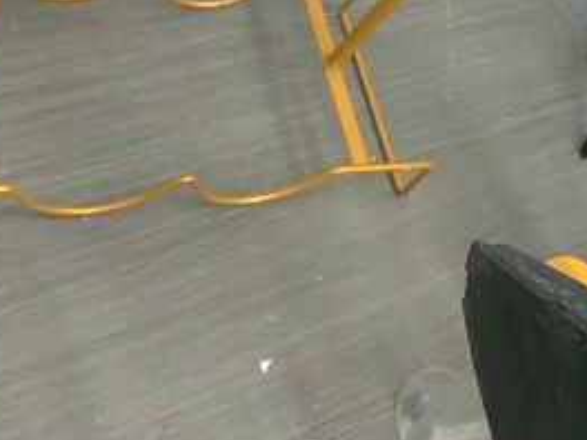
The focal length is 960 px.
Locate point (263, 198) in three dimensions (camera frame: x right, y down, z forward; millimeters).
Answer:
(-20, -14, 601)

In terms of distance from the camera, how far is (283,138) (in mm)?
631

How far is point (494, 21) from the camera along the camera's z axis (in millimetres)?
773

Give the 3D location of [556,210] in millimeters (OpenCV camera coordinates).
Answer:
(187, -9, 715)

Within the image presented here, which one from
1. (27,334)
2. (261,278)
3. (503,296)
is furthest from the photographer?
(261,278)

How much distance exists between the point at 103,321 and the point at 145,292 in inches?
1.23

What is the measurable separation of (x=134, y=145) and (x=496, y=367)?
1.515 ft

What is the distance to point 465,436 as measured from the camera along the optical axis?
598mm

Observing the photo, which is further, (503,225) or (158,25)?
(503,225)

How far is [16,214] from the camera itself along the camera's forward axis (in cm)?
52.6

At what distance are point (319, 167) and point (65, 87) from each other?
0.567 ft

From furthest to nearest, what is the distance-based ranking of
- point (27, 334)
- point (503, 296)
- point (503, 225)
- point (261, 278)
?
point (503, 225), point (261, 278), point (27, 334), point (503, 296)

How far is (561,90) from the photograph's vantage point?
2.533ft

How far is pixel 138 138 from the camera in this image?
1.907ft

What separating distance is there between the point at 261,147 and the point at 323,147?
4.6 cm

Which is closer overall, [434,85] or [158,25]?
[158,25]

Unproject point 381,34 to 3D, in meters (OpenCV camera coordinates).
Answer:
(0.063, -0.138, 0.712)

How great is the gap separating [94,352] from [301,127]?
0.703 feet

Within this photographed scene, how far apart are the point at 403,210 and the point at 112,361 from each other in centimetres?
23.2

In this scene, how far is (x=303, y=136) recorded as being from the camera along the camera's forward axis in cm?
63.9

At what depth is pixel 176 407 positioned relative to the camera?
1.719 ft

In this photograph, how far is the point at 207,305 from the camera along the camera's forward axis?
1.829 feet

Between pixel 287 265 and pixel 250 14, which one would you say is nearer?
pixel 287 265
